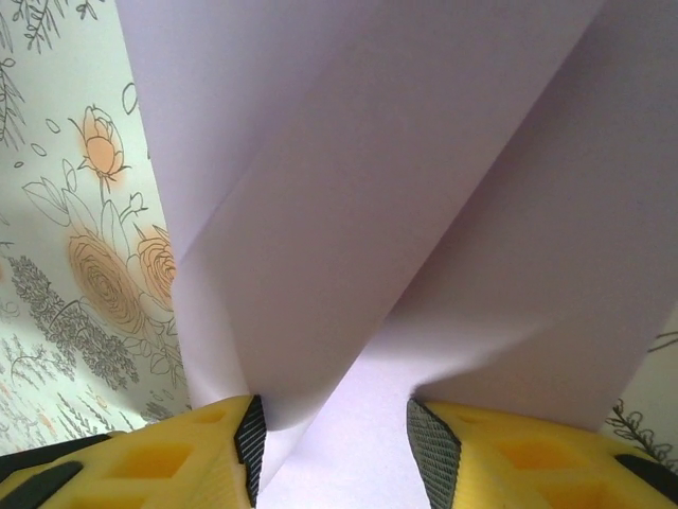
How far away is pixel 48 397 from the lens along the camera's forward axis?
249 mm

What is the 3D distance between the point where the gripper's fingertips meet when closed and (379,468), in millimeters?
25

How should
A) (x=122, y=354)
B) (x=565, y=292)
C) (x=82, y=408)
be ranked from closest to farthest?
1. (x=565, y=292)
2. (x=122, y=354)
3. (x=82, y=408)

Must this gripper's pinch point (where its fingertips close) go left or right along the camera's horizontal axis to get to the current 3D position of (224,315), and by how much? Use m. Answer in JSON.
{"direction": "left", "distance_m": 0.030}

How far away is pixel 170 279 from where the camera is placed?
119 mm

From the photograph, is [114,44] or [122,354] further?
[122,354]

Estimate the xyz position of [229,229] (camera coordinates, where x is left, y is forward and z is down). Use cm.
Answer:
(2.4, 8.9, -0.5)

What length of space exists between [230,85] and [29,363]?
0.249 m

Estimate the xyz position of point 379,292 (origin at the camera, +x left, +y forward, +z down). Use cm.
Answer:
(-0.7, 7.7, 0.7)

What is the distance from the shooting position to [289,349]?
94 mm

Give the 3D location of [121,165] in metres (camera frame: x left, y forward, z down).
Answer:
(0.058, 0.108, -0.023)

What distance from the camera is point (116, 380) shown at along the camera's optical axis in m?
0.177

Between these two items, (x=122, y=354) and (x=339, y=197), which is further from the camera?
(x=122, y=354)

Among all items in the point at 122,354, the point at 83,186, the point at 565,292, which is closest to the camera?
the point at 565,292

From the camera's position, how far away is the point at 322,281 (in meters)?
0.081

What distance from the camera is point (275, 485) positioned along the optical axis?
13.6 cm

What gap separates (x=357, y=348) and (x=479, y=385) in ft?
0.081

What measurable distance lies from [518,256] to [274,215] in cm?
4.4

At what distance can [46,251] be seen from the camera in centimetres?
15.7

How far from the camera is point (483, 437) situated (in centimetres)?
6.9

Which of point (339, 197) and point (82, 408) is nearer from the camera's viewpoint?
point (339, 197)

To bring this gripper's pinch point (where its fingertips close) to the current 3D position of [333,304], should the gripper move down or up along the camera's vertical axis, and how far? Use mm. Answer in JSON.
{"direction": "up", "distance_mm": 26}

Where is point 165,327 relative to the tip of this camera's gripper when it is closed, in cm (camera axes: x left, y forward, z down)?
(5.8, 4.0, -1.2)

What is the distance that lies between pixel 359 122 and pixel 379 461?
83mm

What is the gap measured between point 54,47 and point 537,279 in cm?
12.1

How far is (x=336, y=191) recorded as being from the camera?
0.071m

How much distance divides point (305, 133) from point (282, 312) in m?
0.039
